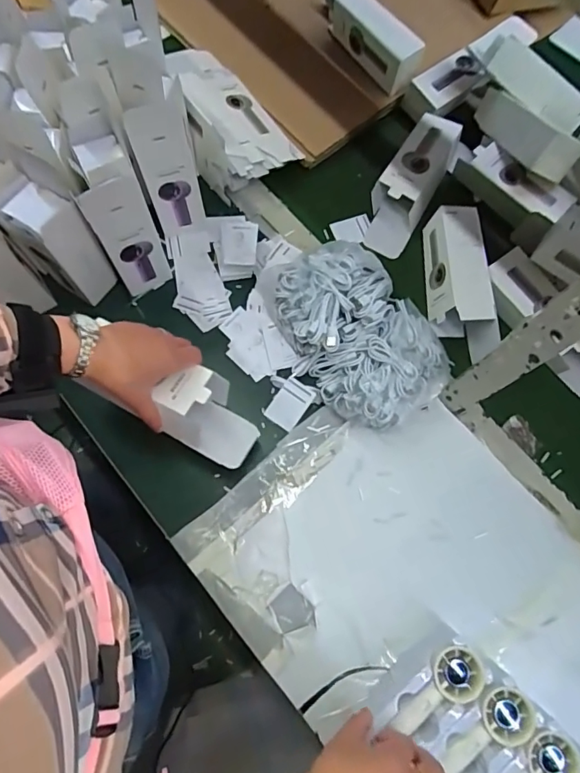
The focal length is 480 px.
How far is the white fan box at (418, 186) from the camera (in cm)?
78.1
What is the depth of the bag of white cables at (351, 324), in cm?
67.7
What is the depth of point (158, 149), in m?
0.610
